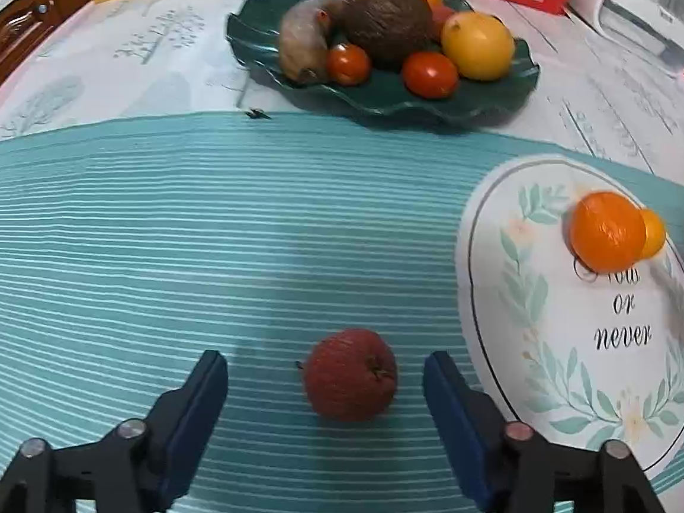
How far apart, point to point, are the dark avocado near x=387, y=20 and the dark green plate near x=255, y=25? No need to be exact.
117 millimetres
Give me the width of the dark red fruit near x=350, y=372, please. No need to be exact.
31 millimetres
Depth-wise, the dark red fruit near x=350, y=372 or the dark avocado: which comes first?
The dark red fruit
